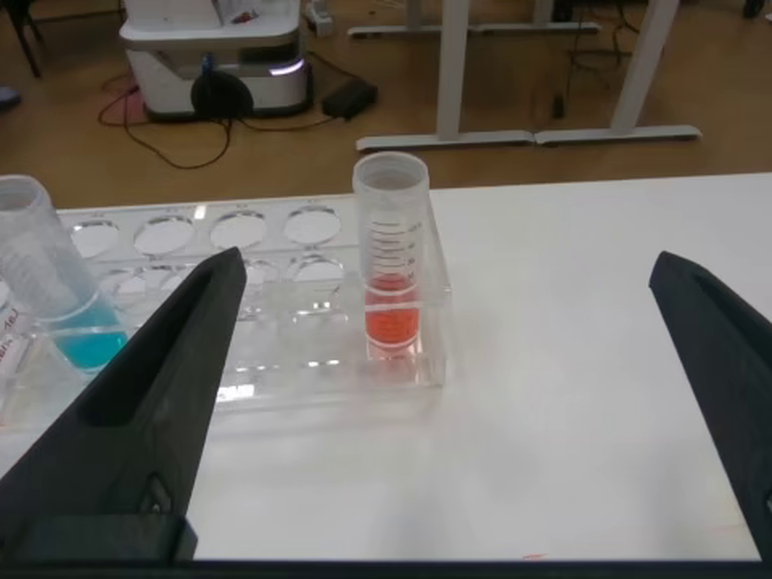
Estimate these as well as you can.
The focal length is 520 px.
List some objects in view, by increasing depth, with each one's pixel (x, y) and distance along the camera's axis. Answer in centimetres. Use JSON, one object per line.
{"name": "clear plastic container", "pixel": [391, 188], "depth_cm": 20.4}
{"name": "white table leg", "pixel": [657, 24], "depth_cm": 148.2}
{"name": "white table leg", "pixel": [452, 53], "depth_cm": 149.0}
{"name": "white robot base", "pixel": [287, 89], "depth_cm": 177.8}
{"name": "black power adapter", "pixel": [356, 95], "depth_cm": 185.1}

